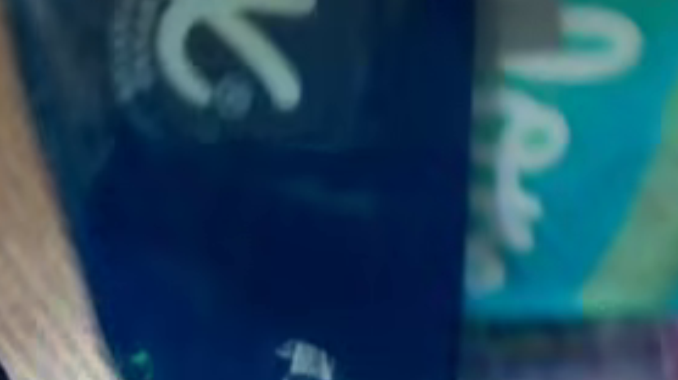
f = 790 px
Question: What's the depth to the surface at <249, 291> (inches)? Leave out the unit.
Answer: 4.7

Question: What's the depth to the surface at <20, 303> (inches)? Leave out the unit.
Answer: 5.1

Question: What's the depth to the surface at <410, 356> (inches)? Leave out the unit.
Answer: 4.8

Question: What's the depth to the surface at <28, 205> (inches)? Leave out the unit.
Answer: 4.7

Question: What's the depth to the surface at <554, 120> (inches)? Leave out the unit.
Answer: 4.1

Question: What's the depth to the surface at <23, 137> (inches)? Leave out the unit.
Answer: 4.6

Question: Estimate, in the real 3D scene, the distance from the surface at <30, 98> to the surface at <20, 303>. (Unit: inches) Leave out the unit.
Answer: 1.3

